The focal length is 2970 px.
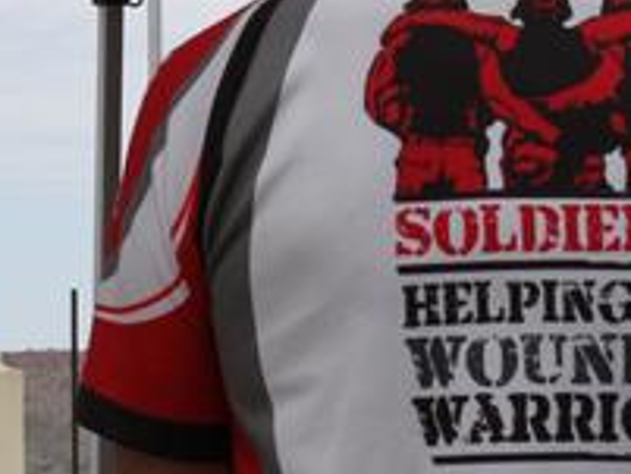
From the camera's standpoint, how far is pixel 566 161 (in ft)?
6.06

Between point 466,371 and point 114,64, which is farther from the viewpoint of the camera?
point 114,64

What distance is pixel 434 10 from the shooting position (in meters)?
1.90

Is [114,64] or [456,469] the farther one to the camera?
[114,64]

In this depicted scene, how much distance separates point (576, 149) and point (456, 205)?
0.08 metres

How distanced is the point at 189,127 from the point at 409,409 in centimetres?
24

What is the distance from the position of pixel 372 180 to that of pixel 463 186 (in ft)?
0.19

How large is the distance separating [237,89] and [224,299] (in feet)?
0.45

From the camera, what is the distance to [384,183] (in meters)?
1.85

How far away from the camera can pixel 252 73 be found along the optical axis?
1.91 metres

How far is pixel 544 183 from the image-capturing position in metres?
1.84

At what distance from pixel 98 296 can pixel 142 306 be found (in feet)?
0.25

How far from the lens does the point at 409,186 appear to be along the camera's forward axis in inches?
72.8

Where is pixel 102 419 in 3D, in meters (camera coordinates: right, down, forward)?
(-0.14, 0.12, 1.93)

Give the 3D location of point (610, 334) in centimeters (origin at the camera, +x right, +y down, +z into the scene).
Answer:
(18, 6, 183)

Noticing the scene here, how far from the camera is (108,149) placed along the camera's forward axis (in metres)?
5.75

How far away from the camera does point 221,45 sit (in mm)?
1947

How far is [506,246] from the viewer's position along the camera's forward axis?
1833 mm

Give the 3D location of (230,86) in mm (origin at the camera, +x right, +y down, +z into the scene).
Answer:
(-55, -97, 1914)

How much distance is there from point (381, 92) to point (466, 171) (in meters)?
0.08
